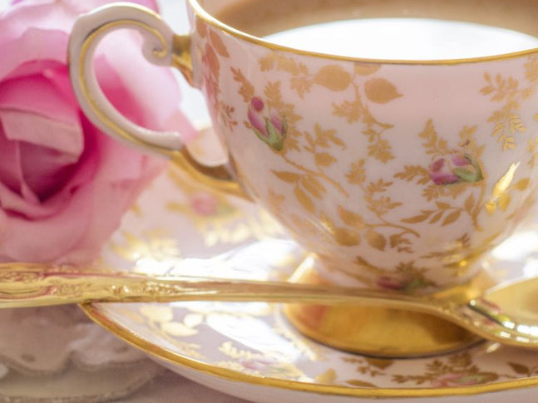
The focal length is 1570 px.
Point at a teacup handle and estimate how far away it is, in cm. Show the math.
Location: (155, 54)
Opposite edges: (89, 13), (244, 197)
Size in the image = √((244 − 89)² + (197 − 13)²) = 241 px
Actual size ≈ 4.6 cm
Distance from the camera = focal length × actual size / size in the image = 1570 × 4.6 / 241 = 30.0 cm
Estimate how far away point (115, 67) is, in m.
0.316
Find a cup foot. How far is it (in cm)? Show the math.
Location: (372, 327)
Opposite edges: (283, 307), (480, 341)
Size in the image = √((480 − 283)² + (341 − 307)²) = 200 px
Actual size ≈ 3.8 cm
Distance from the camera = focal length × actual size / size in the image = 1570 × 3.8 / 200 = 29.8 cm
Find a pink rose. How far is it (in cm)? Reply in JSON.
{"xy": [21, 129], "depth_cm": 29.8}
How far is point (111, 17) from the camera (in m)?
0.296
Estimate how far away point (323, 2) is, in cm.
34.2
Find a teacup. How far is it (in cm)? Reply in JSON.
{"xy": [377, 117], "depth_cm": 27.0}
